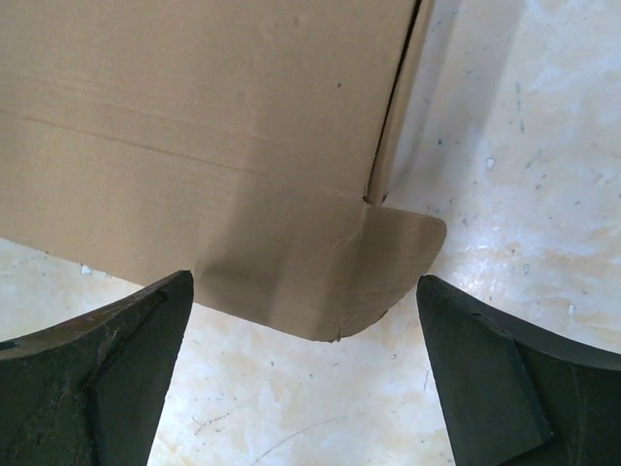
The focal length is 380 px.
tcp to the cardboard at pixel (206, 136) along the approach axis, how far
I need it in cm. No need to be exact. 4 cm in the pointing direction.
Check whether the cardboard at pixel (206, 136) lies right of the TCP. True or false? false
